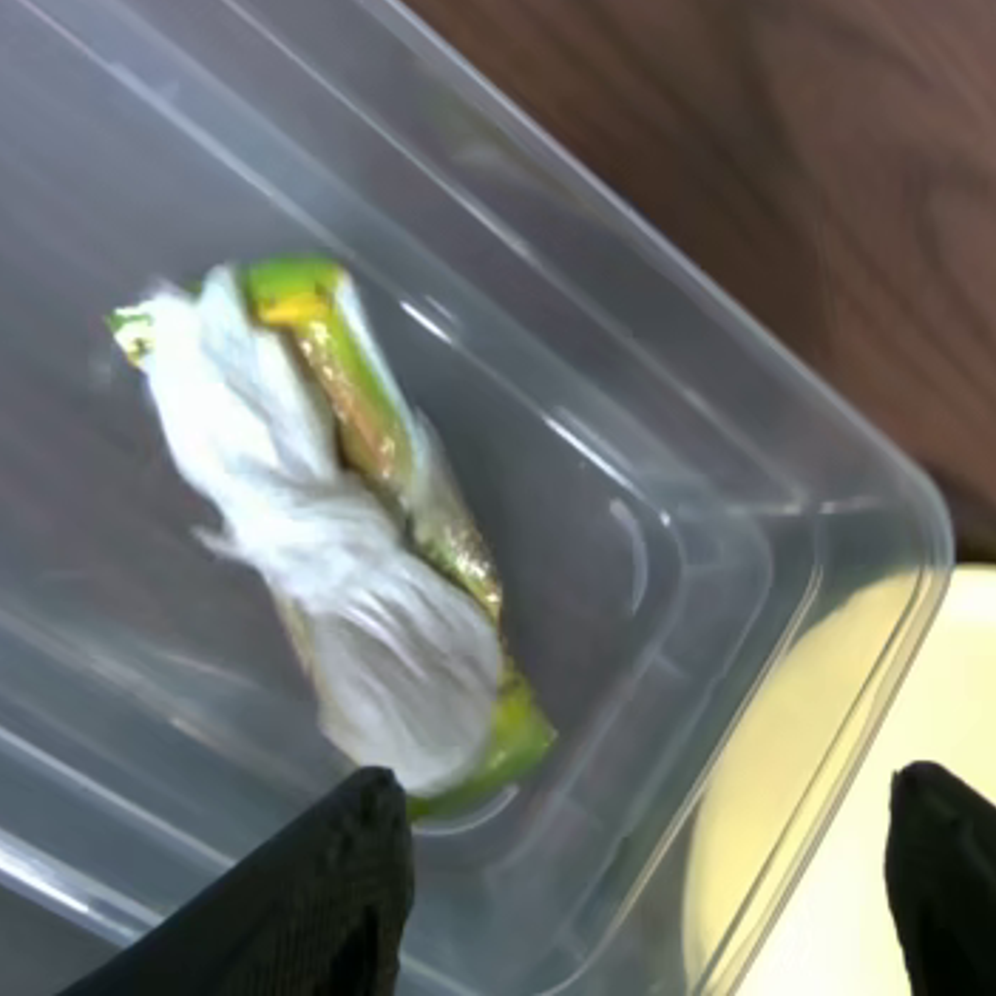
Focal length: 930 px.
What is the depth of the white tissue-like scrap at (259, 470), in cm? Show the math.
True span ≈ 12.3 cm
Edges: (143, 307), (472, 769)
Span in pixels = √((472 − 143)² + (769 − 307)²) = 567 px
Distance = focal length × true span ÷ span in pixels = 930 × 12.3 ÷ 567 = 20.2 cm
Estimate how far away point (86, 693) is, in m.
0.207
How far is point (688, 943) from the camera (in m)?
0.247
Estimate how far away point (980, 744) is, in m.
0.293
